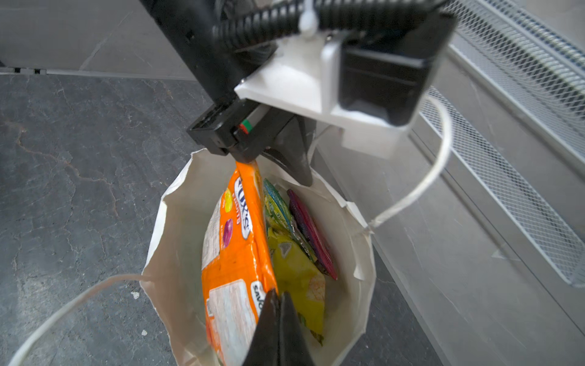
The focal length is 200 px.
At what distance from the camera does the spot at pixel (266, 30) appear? 7.1 centimetres
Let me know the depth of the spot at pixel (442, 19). 6.3 centimetres
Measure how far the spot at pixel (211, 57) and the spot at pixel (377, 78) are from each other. 8.9 centimetres
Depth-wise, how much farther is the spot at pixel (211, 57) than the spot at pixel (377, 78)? 4.5 centimetres
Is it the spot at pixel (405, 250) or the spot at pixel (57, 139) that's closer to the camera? The spot at pixel (57, 139)
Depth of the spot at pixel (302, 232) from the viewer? 26.0 centimetres
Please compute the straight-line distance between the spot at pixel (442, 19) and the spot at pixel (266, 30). 5.5 centimetres
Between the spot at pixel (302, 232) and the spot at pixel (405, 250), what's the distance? 36.8 centimetres
